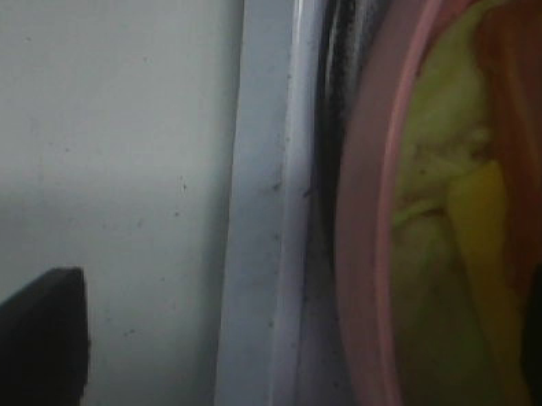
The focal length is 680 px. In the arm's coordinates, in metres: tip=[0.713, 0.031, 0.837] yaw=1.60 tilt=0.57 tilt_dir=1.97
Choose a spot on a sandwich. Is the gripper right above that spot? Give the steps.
Sandwich: pixel (515, 246)
Spot straight below the gripper: (138, 200)
Offset right in the picture ≈ 0.063 m
Offset up in the picture ≈ 0.000 m
Picture right, in the arm's axes = (cos(yaw), sin(yaw)) = (cos(1.60), sin(1.60)) = (-0.029, 1.000)
Picture up, in the arm's axes = (-sin(yaw), cos(yaw)) = (-1.000, -0.029)
Move = offset right · picture right + offset up · picture up = 0.063 · (-0.029, 1.000) + 0.000 · (-1.000, -0.029) = (-0.002, 0.063) m
New position = tip + move = (0.713, 0.031) + (-0.002, 0.063) = (0.711, 0.094) m
Length of the move = √((-0.002)² + 0.063²) = 0.063 m
Lined up (within 0.02 m)? 0.063 ≥ 0.02, so no
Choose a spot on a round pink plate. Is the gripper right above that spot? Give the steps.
Round pink plate: pixel (362, 288)
Spot straight below the gripper: (138, 200)
Offset right in the picture ≈ 0.017 m
Offset up in the picture ≈ 0.000 m
Picture right, in the arm's axes = (cos(yaw), sin(yaw)) = (cos(1.60), sin(1.60)) = (-0.029, 1.000)
Picture up, in the arm's axes = (-sin(yaw), cos(yaw)) = (-1.000, -0.029)
Move = offset right · picture right + offset up · picture up = 0.017 · (-0.029, 1.000) + 0.000 · (-1.000, -0.029) = (0.000, 0.017) m
New position = tip + move = (0.713, 0.031) + (0.000, 0.017) = (0.713, 0.048) m
Length of the move = √(0.000² + 0.017²) = 0.017 m
Lined up (within 0.02 m)? 0.017 < 0.02, so yes
